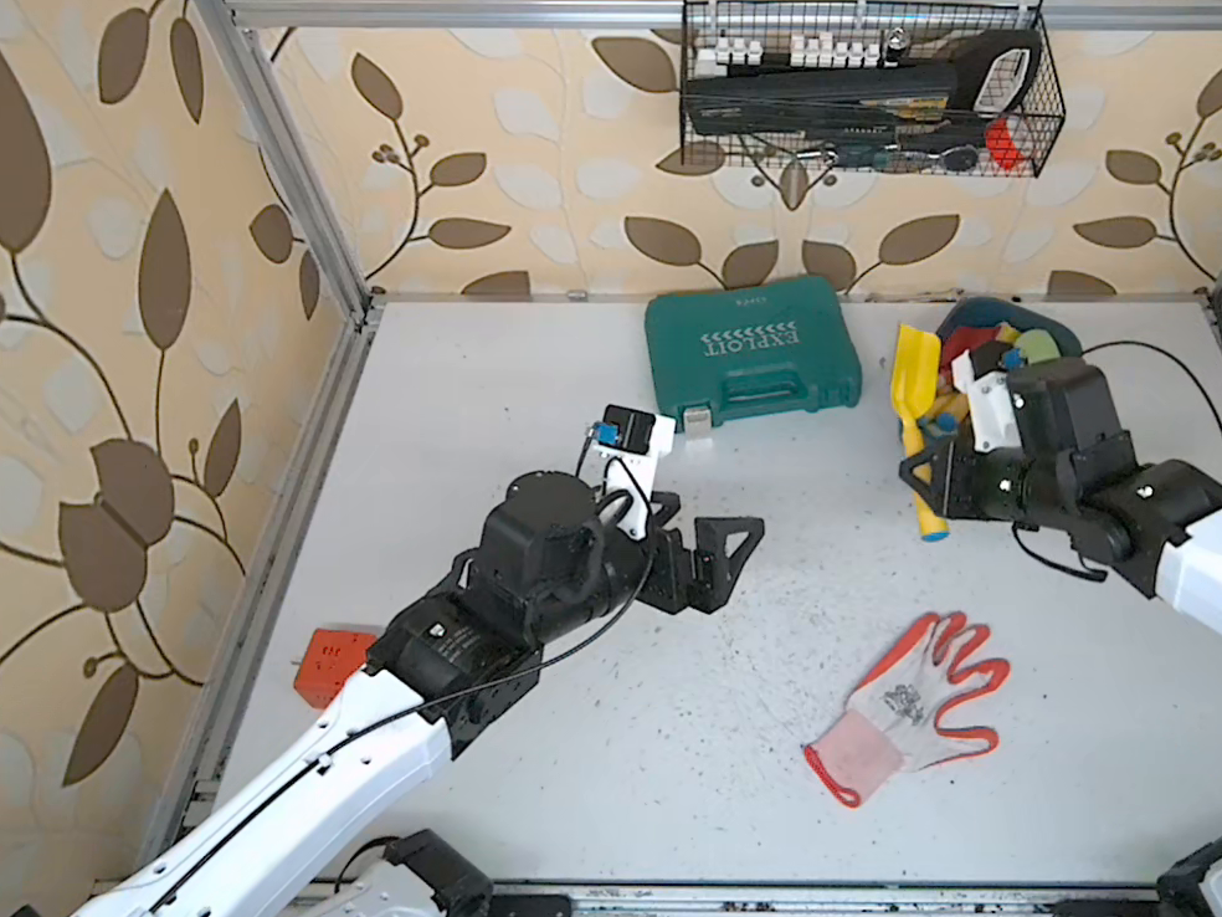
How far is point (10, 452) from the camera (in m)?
0.701
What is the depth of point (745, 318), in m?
1.151
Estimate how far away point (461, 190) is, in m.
1.137
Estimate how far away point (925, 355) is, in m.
0.878
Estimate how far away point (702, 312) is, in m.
1.165
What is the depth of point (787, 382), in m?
1.096
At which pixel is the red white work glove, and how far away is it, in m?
(889, 718), 0.866 m
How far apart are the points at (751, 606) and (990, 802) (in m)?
0.287
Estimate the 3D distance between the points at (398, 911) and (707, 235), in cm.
81.5
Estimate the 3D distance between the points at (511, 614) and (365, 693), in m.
0.092
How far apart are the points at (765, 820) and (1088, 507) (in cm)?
43.5
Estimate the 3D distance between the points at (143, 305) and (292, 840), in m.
0.586
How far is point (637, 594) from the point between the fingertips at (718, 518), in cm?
11.3
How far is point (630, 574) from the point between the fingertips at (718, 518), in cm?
12.1
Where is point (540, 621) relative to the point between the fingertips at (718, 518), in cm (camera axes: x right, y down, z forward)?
-11.2, 4.5, -15.6
